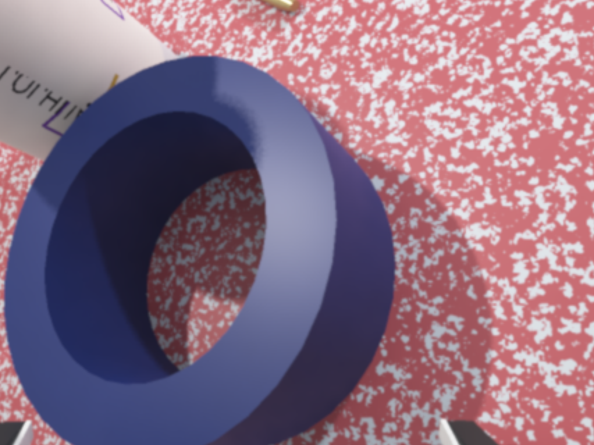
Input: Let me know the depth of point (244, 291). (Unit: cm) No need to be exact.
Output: It's about 19 centimeters away.
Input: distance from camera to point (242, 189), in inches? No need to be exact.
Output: Depth: 8 inches.
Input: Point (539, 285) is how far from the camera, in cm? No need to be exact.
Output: Maybe 15 centimeters.
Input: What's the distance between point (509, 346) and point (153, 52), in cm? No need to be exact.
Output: Looks like 16 centimeters.
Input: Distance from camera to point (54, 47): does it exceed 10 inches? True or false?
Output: False
